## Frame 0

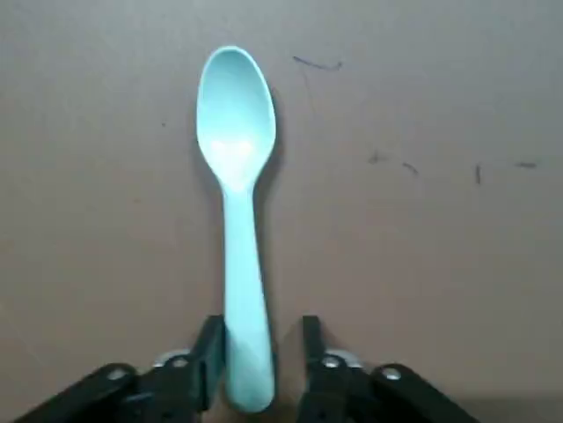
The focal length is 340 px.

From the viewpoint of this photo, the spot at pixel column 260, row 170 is 14 cm away.
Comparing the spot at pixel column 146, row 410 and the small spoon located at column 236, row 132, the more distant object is the small spoon located at column 236, row 132.
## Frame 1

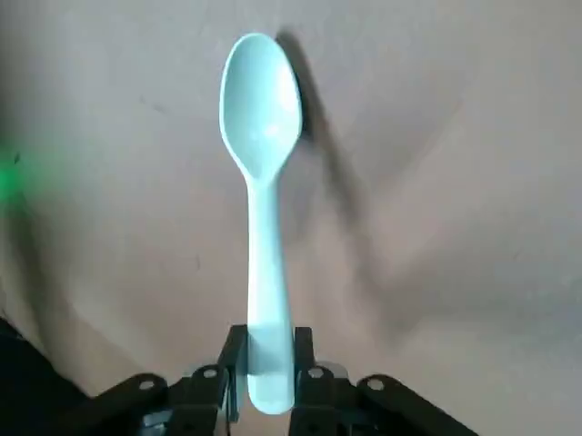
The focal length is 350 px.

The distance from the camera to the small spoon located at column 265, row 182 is 14 cm.
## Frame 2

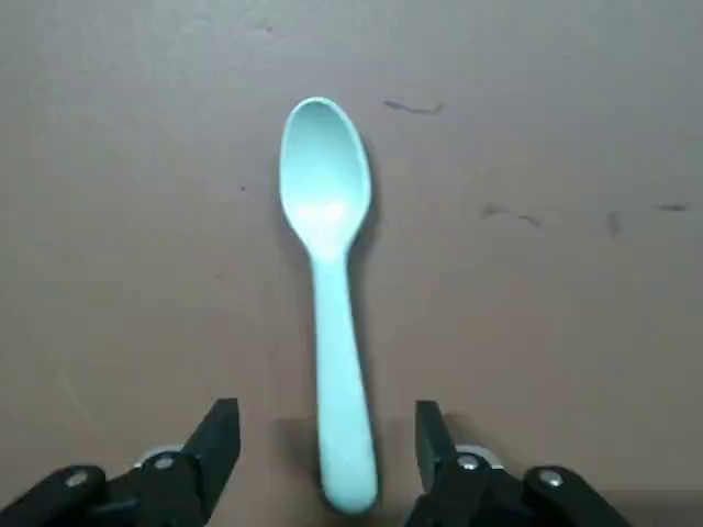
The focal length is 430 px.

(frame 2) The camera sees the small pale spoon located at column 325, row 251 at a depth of 16 cm.
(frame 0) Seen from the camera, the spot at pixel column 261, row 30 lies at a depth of 14 cm.
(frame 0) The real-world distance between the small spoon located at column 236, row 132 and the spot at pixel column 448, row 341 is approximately 12 cm.
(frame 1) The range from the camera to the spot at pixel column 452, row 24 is 11 cm.
